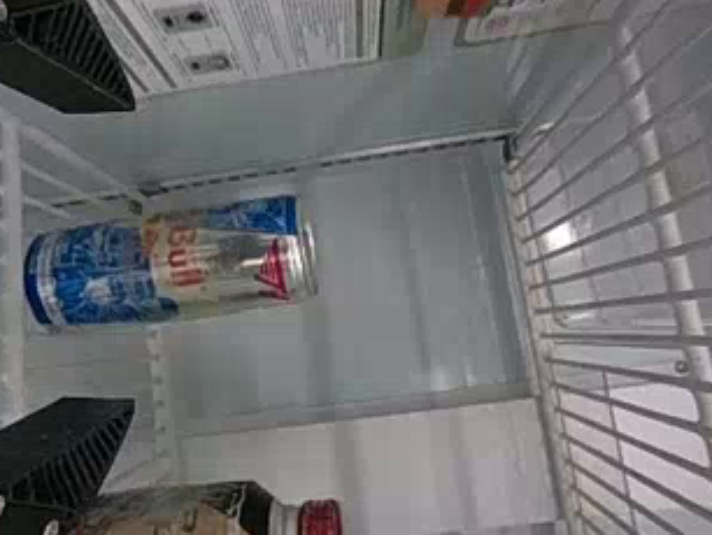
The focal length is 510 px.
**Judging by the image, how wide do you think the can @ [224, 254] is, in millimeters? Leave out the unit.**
50

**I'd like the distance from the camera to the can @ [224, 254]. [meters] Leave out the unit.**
0.224

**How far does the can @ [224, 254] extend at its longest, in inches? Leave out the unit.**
5.2

